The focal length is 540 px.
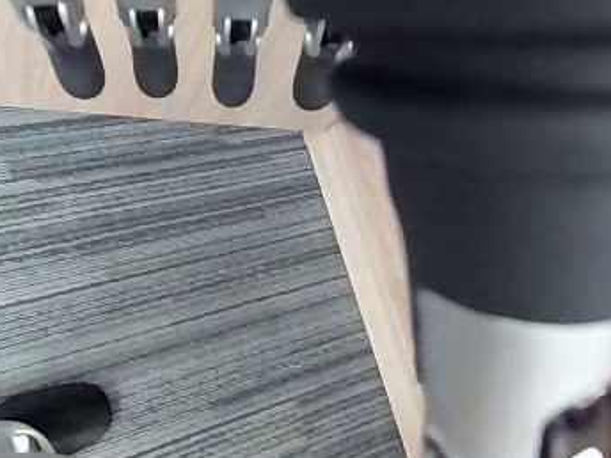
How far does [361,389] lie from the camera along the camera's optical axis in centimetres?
65.3

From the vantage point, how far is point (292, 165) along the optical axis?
0.677 m

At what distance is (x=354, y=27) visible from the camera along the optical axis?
0.055 m

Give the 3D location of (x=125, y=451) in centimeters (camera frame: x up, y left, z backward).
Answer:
(-22.2, 18.0, -52.3)

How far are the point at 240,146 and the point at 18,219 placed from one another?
268 millimetres

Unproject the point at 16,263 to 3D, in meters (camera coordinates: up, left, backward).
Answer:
(-0.035, 0.292, -0.511)

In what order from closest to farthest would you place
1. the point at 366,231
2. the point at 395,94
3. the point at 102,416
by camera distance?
the point at 395,94 < the point at 102,416 < the point at 366,231

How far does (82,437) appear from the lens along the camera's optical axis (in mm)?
489

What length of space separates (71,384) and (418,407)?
1.236 ft

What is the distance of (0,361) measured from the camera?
488 mm

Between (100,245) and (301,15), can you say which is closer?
(301,15)

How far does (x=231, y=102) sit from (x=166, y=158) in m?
0.451

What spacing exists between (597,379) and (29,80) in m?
0.484

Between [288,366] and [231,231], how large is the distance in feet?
0.549

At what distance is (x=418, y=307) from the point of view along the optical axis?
6.2cm

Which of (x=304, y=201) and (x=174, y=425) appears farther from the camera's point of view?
(x=304, y=201)

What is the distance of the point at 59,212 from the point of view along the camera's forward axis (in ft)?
1.772

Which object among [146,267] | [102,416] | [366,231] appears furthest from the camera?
[366,231]

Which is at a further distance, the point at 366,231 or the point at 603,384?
the point at 366,231

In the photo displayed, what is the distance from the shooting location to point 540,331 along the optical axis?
5.4 cm

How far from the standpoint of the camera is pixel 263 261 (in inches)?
24.88

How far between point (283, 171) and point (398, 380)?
28.3 centimetres

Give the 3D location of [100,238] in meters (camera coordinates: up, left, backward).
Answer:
(-0.010, 0.221, -0.553)
